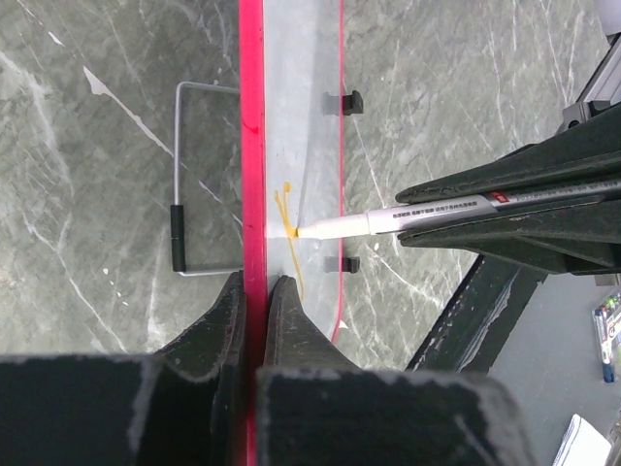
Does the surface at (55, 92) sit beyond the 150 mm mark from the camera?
Yep

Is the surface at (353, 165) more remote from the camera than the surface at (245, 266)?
Yep

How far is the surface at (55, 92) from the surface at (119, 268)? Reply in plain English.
It's about 133 mm.

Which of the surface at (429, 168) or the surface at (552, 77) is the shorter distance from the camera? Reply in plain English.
The surface at (429, 168).

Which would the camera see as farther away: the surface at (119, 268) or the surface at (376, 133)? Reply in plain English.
I think the surface at (376, 133).

